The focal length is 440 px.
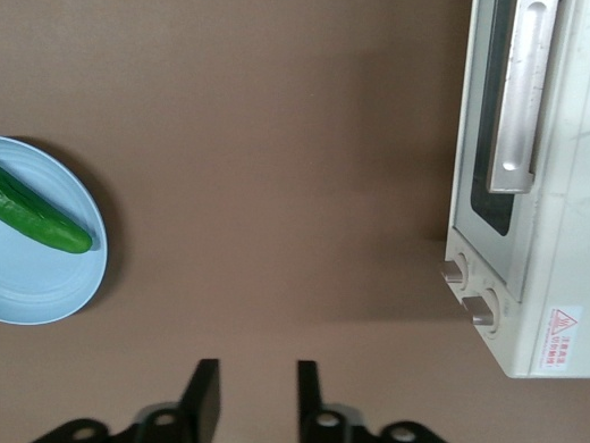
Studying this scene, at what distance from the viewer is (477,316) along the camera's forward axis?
1.154ft

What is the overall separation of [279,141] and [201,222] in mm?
128

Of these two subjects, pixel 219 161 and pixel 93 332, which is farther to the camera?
pixel 93 332

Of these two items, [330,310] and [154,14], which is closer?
[154,14]

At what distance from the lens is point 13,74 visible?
1.450ft

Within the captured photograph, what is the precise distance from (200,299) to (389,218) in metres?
0.245

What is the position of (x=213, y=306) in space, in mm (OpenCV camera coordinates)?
(-99, 104, 533)

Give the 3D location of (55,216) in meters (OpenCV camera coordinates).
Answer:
(-0.261, -0.006, 0.470)

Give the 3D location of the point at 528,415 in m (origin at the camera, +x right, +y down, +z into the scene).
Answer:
(0.318, 0.264, 0.589)

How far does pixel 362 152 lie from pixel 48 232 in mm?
348

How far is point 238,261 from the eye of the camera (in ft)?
1.684

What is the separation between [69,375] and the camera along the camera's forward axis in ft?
1.869

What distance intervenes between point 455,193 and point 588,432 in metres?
0.425

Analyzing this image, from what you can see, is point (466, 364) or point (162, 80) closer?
point (162, 80)

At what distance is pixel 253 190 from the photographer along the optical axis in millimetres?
484

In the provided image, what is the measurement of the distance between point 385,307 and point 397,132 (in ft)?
0.693

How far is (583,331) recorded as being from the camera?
1.013ft

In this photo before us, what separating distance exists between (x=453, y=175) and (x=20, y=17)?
470 millimetres

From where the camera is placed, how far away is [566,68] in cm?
25.4

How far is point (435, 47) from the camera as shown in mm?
437

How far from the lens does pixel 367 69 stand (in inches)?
17.46

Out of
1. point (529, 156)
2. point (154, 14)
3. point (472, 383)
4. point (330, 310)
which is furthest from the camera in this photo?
point (472, 383)

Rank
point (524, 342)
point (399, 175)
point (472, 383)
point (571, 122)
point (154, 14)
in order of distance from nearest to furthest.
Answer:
point (571, 122) → point (524, 342) → point (154, 14) → point (399, 175) → point (472, 383)
